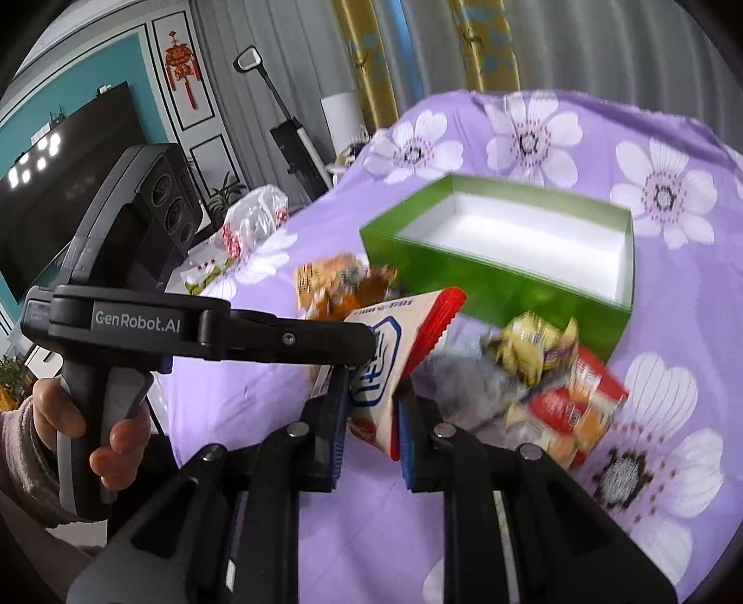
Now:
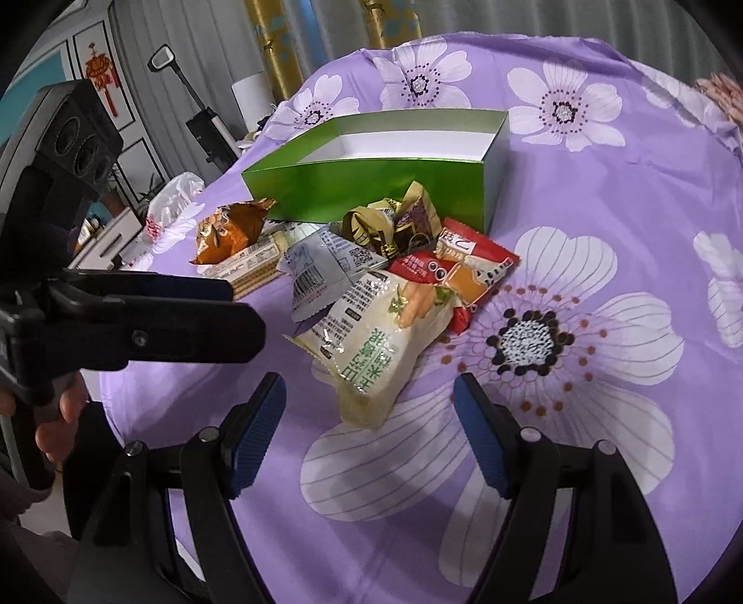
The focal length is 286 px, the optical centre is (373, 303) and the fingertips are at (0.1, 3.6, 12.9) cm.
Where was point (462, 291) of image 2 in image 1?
[588, 437]
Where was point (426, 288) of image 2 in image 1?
[569, 441]
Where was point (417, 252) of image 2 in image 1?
[556, 390]
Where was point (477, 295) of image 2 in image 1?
[596, 438]
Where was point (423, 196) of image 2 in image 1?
[576, 336]
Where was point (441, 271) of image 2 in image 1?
[575, 414]
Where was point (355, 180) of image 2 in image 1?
[487, 276]
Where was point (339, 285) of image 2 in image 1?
[481, 412]
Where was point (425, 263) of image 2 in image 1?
[563, 405]
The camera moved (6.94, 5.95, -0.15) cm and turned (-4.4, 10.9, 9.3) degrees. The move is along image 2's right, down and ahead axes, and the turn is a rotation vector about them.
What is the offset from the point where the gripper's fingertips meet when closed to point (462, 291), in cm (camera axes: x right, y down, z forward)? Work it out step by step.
Match in image 1: (588, 437)
Lens distortion: too large to triangulate
Estimated depth ≈ 16.1 cm
Right of the camera ≈ 5.2 cm
Down from the camera ≈ -0.7 cm
From the fingertips = (right, down, depth) - fingertips = (5.2, -0.7, 16.1) - (0.1, 3.6, 12.9) = (5.1, -4.3, 3.2) cm
Between the fingers? no
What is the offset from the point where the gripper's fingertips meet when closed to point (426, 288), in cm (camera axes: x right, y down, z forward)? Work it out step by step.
Match in image 1: (569, 441)
Lens distortion: too large to triangulate
Estimated depth ≈ 14.7 cm
Right of the camera = (x - centre x) * depth / focal length = (426 - 373) * 14.7 / 286 = 2.7 cm
Down from the camera = (y - centre y) * depth / focal length = (288 - 303) * 14.7 / 286 = -0.8 cm
From the fingertips = (right, down, depth) - fingertips = (2.7, -0.8, 14.7) - (0.1, 3.6, 12.9) = (2.6, -4.4, 1.8) cm
Between the fingers? no
